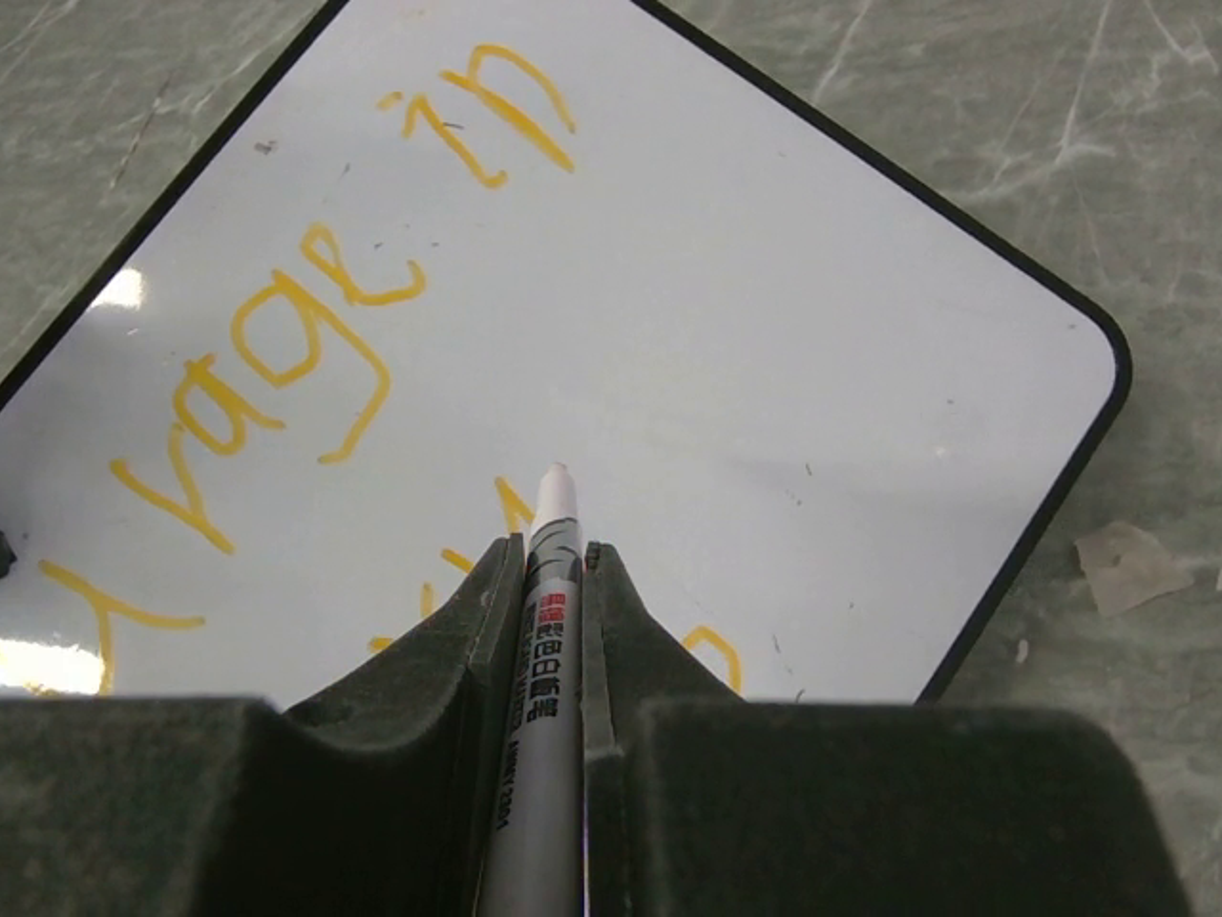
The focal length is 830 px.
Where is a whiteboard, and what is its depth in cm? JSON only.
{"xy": [520, 249], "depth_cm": 27.5}
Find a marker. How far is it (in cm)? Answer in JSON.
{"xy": [535, 831], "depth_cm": 8.1}
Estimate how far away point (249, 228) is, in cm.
27.1
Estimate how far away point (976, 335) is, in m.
0.273
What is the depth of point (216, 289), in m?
0.268
